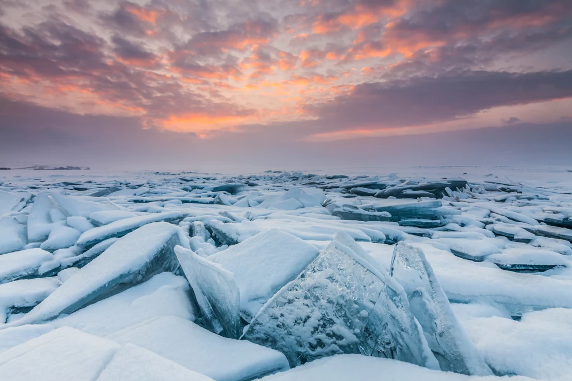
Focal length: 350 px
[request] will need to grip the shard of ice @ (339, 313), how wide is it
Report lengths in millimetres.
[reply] Roughly 600 mm
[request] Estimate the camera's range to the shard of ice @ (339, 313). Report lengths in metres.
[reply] Roughly 1.370 m
